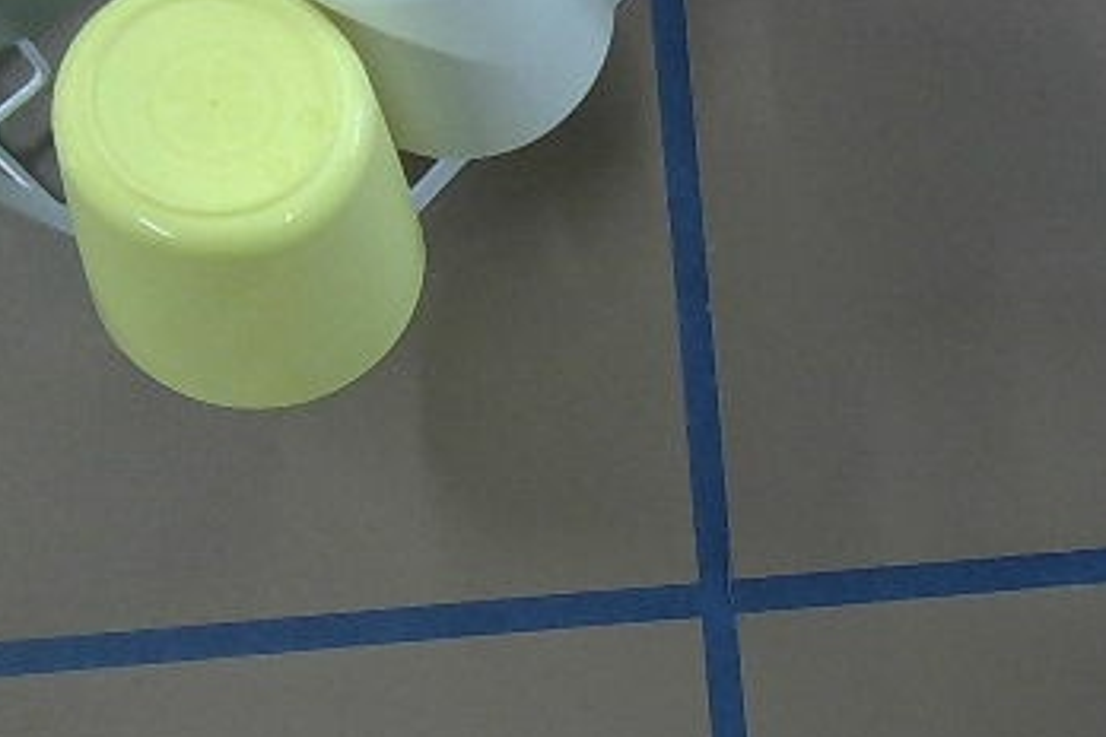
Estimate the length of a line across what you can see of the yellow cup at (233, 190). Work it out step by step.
Actual span ~ 6.1 cm
Endpoints: (81, 241), (389, 139)
Span in pixels = sqrt((389 - 81)**2 + (241 - 139)**2) = 324 px
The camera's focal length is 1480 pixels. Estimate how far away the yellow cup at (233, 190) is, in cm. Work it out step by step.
Depth = focal length * actual span / span in pixels = 1480 * 6.1 / 324 = 27.9 cm
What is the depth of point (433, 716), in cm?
41.7
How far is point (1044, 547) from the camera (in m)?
0.419
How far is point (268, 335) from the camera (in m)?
0.304
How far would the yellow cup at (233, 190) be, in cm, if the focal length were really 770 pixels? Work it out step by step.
Depth = focal length * actual span / span in pixels = 770 * 6.1 / 324 = 14.5 cm
